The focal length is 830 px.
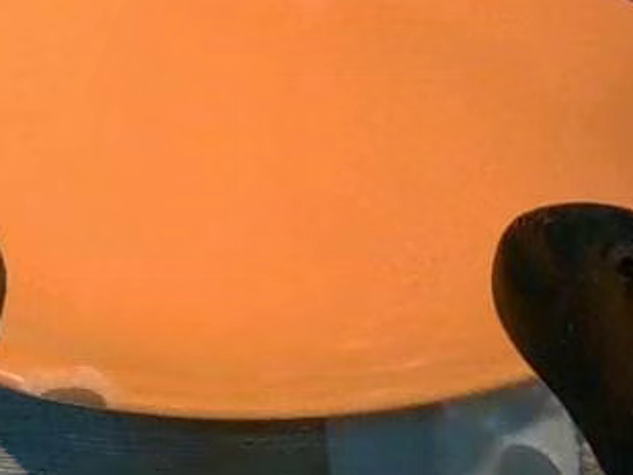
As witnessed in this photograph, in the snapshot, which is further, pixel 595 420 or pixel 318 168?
pixel 318 168

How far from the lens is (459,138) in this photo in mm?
226

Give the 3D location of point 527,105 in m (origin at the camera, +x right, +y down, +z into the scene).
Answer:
(0.058, -0.037, 0.235)

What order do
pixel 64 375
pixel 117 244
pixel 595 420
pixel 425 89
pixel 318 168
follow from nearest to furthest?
pixel 595 420 → pixel 64 375 → pixel 117 244 → pixel 318 168 → pixel 425 89

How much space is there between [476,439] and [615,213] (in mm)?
88

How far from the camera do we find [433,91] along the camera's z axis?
24.2cm

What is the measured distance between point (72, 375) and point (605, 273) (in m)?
0.089

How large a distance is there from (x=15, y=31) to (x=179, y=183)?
0.080 meters

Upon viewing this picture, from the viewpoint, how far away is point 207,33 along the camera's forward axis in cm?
25.5

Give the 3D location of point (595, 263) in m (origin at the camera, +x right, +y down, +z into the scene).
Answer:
(0.028, 0.002, 0.088)

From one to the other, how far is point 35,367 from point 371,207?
9.6cm

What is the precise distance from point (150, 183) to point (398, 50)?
0.096m

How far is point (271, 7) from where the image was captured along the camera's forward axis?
0.269 meters

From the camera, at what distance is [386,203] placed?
205 millimetres

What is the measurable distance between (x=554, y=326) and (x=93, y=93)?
16.5cm

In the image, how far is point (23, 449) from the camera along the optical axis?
0.191m

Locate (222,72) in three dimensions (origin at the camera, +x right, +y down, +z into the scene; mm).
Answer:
(-28, -49, 242)

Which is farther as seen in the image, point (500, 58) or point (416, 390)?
point (500, 58)

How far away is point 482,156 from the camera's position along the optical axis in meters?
0.219

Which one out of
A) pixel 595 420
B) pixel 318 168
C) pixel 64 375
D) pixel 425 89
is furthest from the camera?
pixel 425 89

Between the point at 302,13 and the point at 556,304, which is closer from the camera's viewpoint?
the point at 556,304

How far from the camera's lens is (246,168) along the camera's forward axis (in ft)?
0.698

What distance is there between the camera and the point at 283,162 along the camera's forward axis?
215 mm
